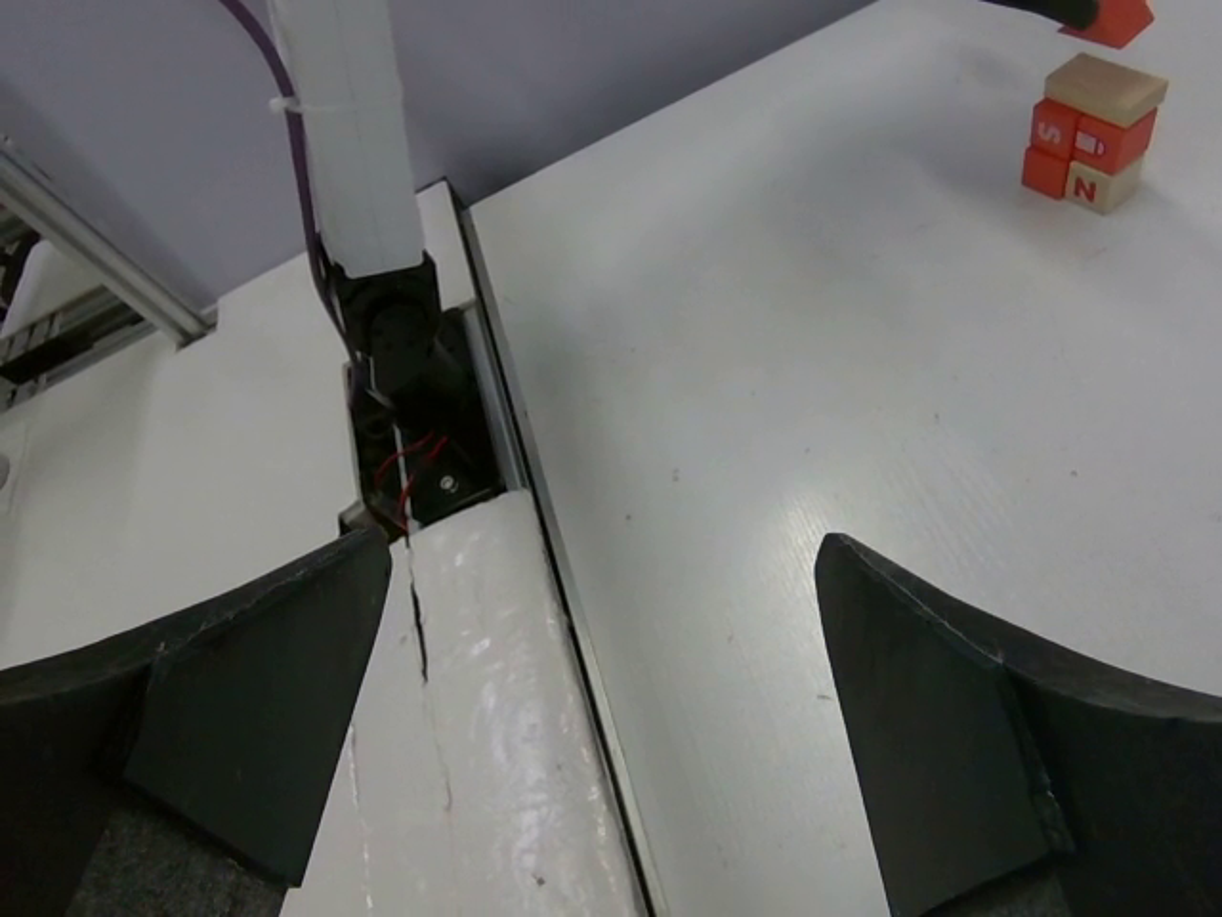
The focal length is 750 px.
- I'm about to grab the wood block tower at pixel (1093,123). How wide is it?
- I'd estimate 68 millimetres.
